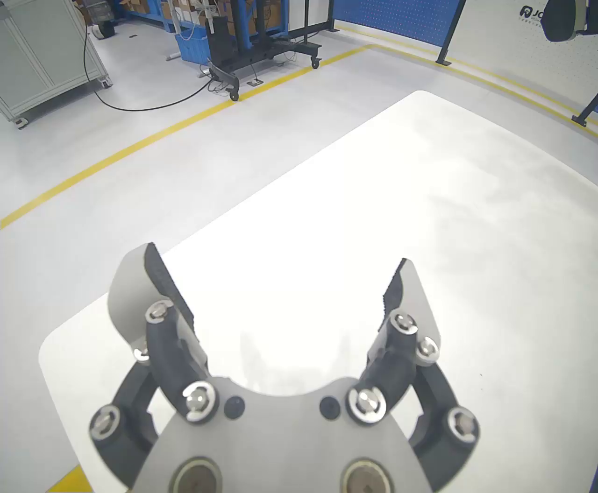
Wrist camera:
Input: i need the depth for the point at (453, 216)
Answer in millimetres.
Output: 377 millimetres.
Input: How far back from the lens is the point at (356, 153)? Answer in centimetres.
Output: Around 45.7 centimetres.
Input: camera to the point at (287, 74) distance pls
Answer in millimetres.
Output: About 2068 millimetres.
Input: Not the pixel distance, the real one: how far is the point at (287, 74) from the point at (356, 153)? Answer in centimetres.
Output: Estimated: 218.8 centimetres.
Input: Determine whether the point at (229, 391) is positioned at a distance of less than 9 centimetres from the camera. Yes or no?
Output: yes
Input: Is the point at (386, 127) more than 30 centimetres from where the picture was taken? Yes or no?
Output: yes
